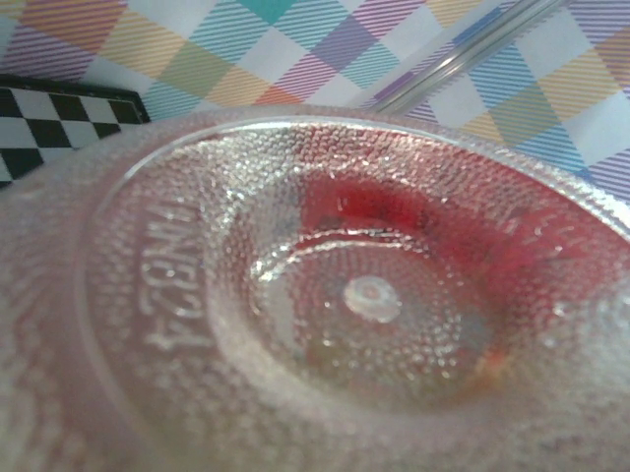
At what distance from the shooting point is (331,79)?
0.712 m

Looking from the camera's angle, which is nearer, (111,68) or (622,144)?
(111,68)

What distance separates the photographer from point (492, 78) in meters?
0.716

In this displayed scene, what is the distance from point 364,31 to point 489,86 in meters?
0.267

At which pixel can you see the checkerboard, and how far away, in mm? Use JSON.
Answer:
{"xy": [39, 123], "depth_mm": 458}

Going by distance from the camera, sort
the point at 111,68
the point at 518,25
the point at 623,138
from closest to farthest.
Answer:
the point at 111,68, the point at 623,138, the point at 518,25

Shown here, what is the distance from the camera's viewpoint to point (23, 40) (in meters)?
0.472

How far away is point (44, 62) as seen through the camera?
0.504 metres

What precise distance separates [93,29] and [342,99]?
451 mm

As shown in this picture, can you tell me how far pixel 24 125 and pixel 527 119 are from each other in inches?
29.83

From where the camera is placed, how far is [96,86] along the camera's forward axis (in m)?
0.561

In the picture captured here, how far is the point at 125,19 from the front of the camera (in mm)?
487

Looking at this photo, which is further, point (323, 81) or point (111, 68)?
point (323, 81)

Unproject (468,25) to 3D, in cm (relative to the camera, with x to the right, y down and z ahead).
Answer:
(28.4, -38.0, 68.5)

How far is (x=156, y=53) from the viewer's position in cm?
54.6

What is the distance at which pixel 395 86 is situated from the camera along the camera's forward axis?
790 mm

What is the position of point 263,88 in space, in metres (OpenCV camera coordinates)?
(-0.082, -0.263, 0.682)

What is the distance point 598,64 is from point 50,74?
2.713 feet
